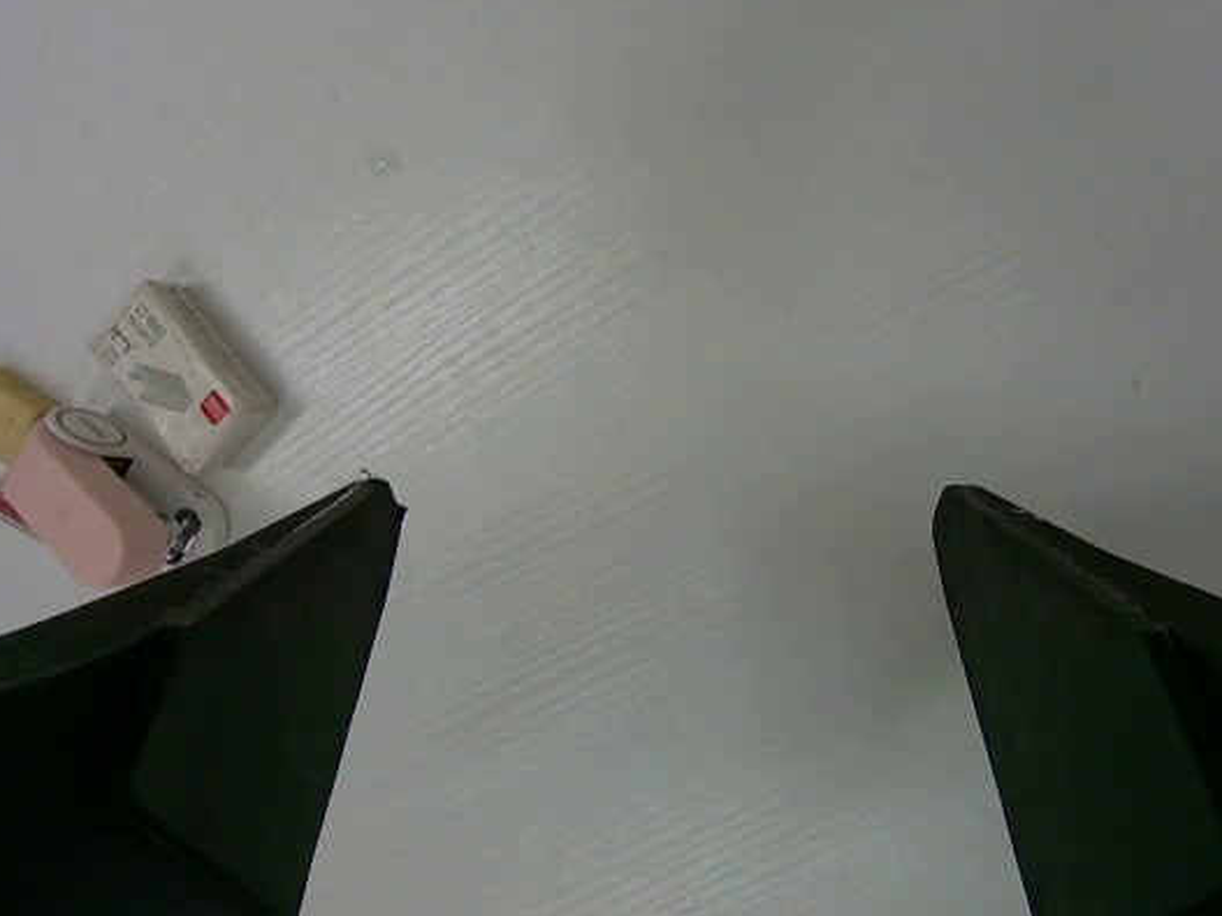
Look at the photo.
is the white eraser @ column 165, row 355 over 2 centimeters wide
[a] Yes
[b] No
a
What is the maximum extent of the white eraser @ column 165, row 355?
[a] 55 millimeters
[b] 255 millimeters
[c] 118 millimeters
a
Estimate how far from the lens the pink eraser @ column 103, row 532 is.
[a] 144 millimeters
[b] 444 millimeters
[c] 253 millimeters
c
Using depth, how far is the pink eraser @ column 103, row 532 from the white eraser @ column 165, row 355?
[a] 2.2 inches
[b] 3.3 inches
a
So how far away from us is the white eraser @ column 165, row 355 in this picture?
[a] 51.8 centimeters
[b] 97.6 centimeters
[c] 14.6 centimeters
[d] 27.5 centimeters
d
